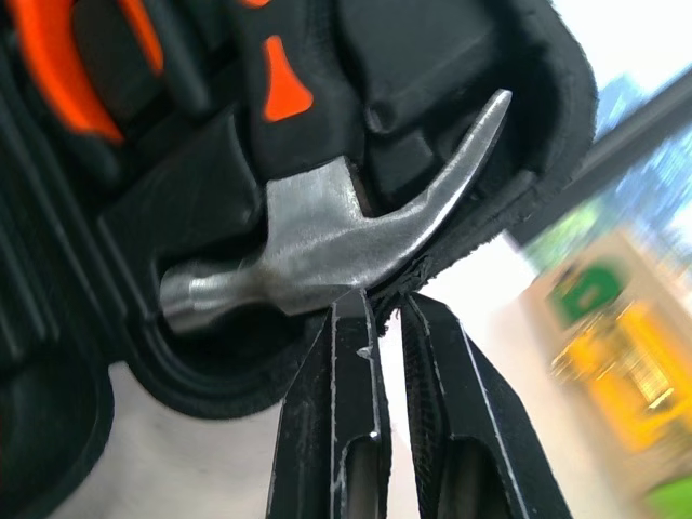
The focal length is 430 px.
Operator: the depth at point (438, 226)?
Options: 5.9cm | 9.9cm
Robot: 9.9cm
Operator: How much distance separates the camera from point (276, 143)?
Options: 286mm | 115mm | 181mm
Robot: 115mm
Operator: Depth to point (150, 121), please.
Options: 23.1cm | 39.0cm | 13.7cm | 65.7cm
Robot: 13.7cm
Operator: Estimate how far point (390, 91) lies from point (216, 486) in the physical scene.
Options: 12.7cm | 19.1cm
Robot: 12.7cm
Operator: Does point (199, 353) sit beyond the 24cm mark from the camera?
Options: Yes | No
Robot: No
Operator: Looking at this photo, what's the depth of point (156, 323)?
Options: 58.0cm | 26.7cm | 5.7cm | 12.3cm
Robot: 12.3cm
